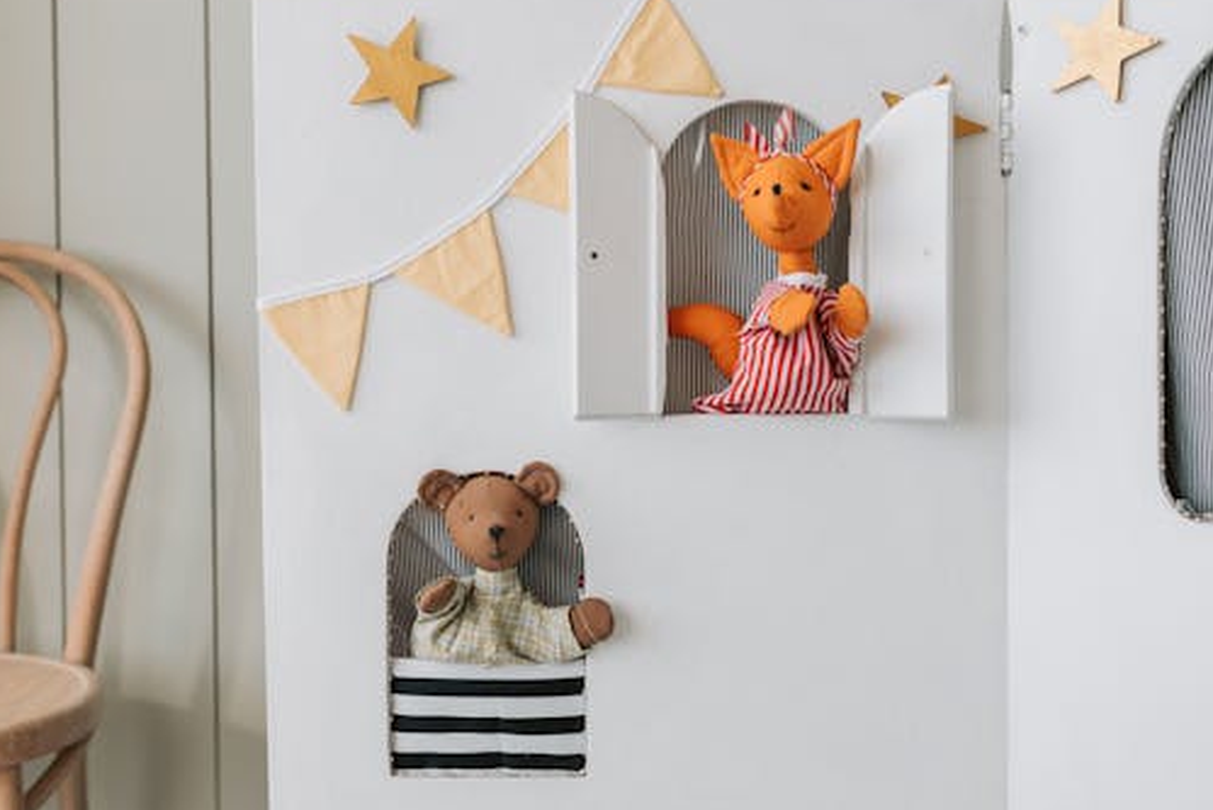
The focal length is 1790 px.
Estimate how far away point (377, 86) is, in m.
1.612
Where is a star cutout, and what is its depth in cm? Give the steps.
Location: (397, 71)
Opposite edges: (356, 35), (416, 122)
Apparent size = √((416 - 356)² + (122 - 35)²) = 106 px
Real size ≈ 9.6 cm
Distance from the camera = focal length × real size / apparent size = 1790 × 9.6 / 106 = 162.1 cm
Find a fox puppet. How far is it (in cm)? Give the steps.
Location: (798, 297)
Opposite edges: (776, 412), (791, 113)
Apparent size = √((791 - 776)² + (412 - 113)²) = 299 px
Real size ≈ 26.3 cm
Distance from the camera = focal length × real size / apparent size = 1790 × 26.3 / 299 = 157.4 cm
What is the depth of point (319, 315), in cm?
162.7
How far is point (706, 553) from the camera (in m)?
1.627
